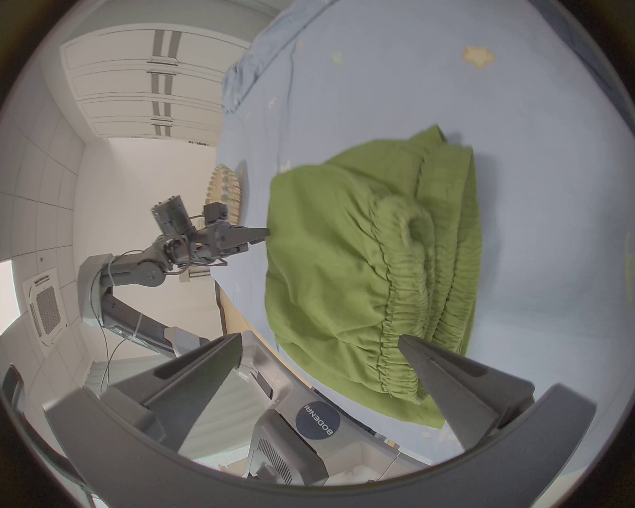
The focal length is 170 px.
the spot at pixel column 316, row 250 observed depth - 18 cm
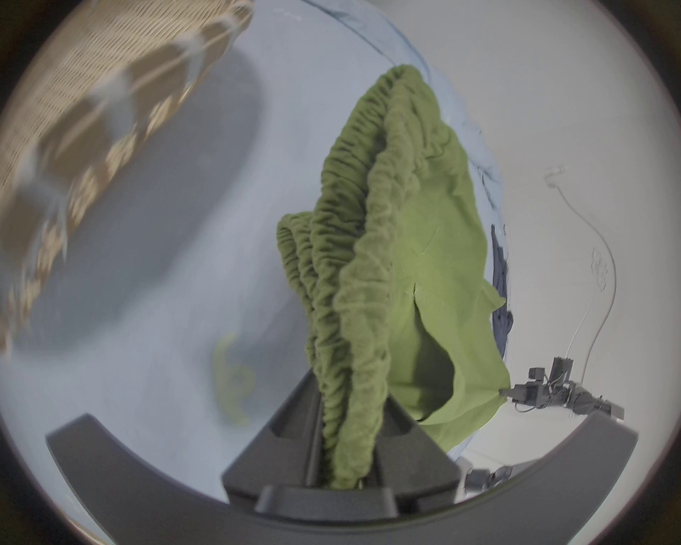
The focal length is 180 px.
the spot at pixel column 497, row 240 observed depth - 60 cm
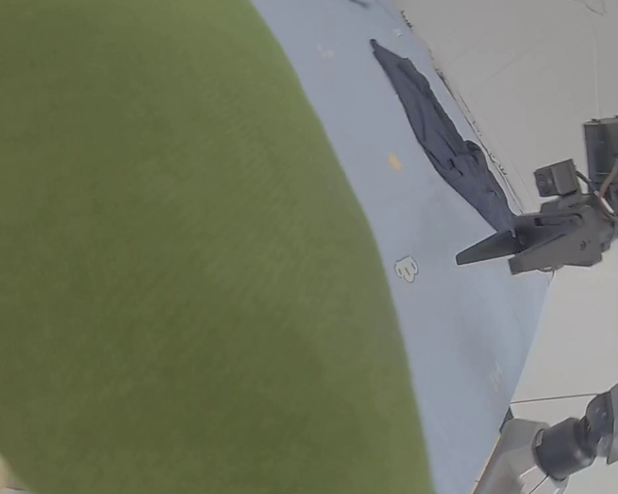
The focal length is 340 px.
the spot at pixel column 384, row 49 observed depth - 77 cm
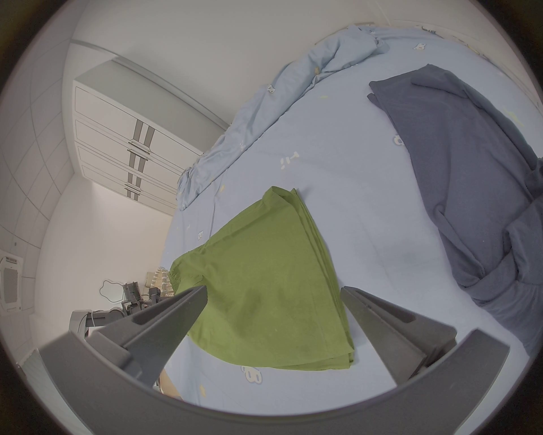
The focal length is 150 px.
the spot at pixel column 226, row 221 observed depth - 40 cm
